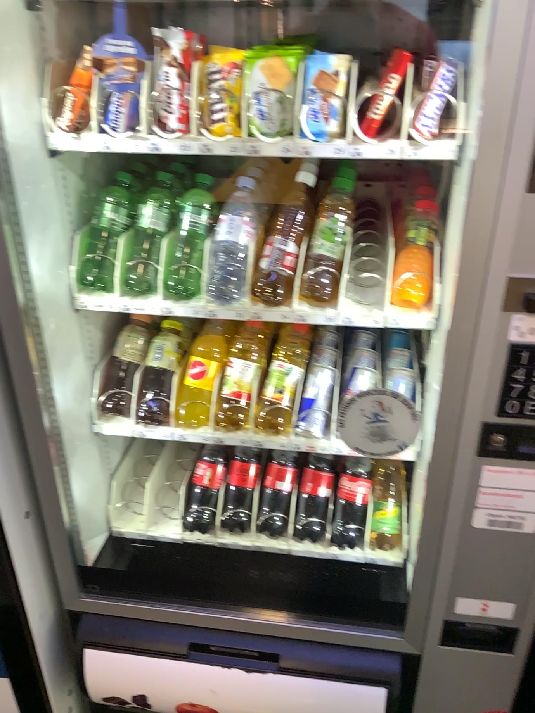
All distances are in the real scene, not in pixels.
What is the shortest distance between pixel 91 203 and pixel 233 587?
79 cm

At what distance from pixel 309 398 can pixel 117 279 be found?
16.8 inches

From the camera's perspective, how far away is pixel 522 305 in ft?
2.66

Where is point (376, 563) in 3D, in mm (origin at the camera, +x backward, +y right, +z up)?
(-1261, 221, -421)

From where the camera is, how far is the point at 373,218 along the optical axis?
1500mm

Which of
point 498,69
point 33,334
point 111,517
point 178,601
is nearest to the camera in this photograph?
point 498,69

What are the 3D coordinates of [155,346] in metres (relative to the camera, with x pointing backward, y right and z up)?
(-1.26, -0.23, 0.02)

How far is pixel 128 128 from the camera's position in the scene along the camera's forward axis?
98cm

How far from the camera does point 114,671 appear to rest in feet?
3.97

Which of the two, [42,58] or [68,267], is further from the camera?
[68,267]

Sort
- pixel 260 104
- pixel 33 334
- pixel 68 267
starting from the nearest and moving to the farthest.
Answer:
pixel 260 104
pixel 33 334
pixel 68 267

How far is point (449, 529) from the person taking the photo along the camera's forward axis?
100cm

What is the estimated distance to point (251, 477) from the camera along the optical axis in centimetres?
133

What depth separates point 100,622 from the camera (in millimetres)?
1230

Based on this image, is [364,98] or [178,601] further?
[178,601]

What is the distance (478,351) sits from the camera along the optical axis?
33.3 inches

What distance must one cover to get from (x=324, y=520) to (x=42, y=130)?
3.13 ft

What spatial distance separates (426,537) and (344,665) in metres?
0.33

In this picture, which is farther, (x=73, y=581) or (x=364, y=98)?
(x=73, y=581)

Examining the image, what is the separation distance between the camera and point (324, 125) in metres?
0.92

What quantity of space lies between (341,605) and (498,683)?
0.32 metres

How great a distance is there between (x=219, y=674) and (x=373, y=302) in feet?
2.46

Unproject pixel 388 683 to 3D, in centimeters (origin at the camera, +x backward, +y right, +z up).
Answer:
(-113, 22, -59)
